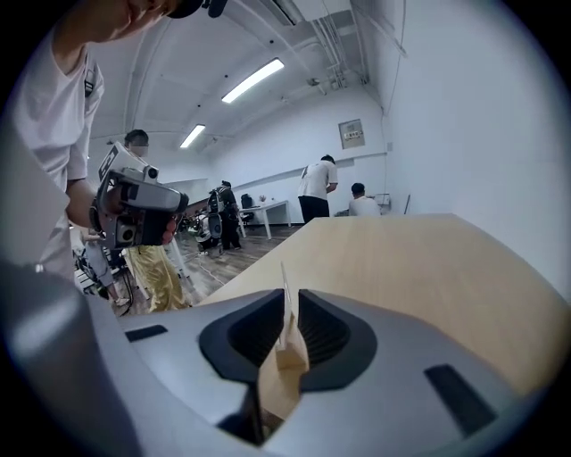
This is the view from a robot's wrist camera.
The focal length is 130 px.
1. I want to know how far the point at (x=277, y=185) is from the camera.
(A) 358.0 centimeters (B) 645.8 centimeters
A
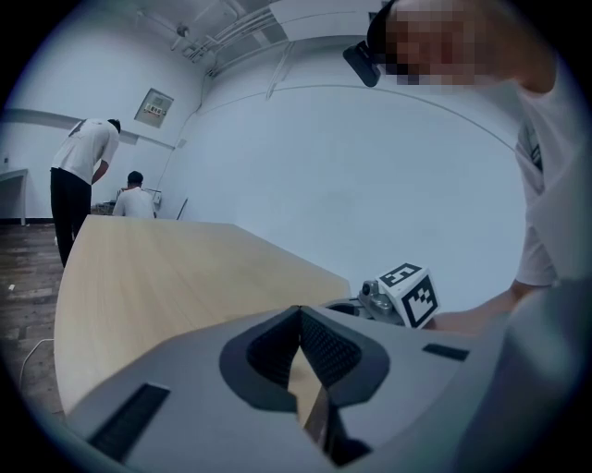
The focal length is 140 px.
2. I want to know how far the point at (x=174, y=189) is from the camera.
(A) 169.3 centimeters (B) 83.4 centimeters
A
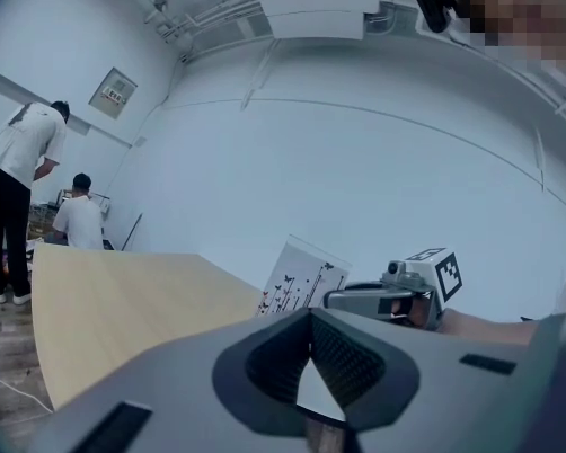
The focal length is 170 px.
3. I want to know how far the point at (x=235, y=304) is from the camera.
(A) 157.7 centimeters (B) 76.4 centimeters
B
